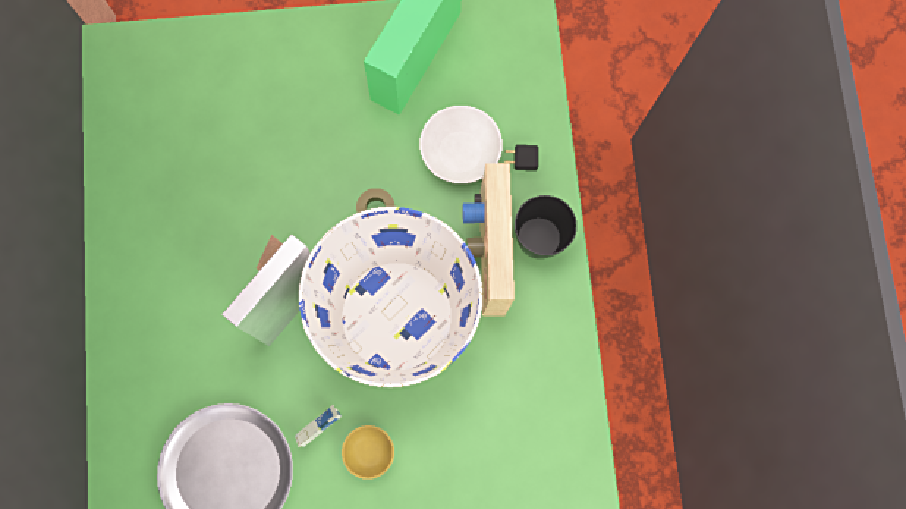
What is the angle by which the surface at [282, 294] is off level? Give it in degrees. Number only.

90

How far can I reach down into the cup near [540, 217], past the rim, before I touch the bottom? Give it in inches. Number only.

3

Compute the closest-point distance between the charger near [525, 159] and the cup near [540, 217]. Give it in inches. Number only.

3

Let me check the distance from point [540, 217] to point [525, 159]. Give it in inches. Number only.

4

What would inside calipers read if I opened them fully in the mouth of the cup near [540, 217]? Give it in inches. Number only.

4

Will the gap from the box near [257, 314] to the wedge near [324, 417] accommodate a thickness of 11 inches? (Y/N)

N

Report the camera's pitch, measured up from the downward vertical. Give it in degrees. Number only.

14

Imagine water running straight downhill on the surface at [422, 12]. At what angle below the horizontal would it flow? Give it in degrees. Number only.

1

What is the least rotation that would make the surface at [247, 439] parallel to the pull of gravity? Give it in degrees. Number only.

90

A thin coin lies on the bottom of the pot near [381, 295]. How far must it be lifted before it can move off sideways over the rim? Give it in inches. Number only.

7

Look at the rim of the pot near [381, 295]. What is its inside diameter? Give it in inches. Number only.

10

